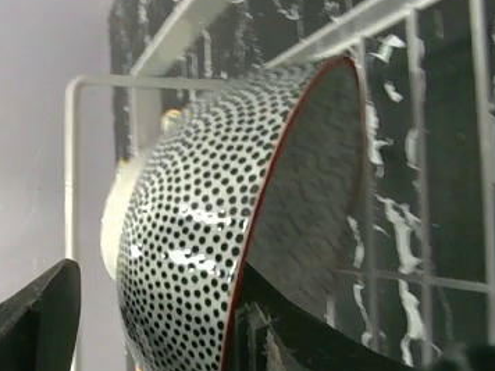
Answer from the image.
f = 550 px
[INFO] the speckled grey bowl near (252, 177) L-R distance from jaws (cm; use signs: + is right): +2.3
